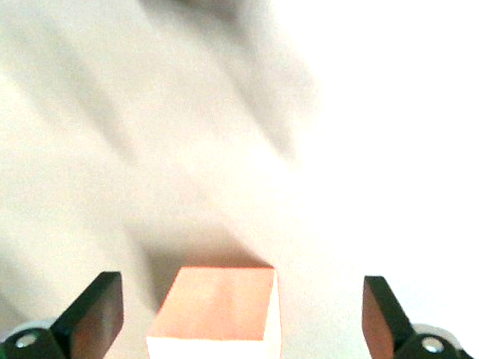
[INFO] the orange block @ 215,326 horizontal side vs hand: left
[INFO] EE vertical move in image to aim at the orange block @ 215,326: down
